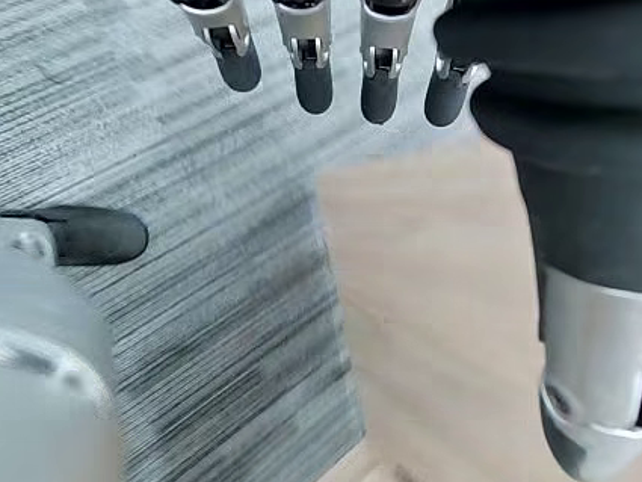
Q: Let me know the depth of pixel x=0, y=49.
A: Around 517mm.
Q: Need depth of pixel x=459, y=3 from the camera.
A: Around 59mm.
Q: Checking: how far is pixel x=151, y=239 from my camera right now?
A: Around 576mm.
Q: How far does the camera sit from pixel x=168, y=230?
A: Around 581mm.
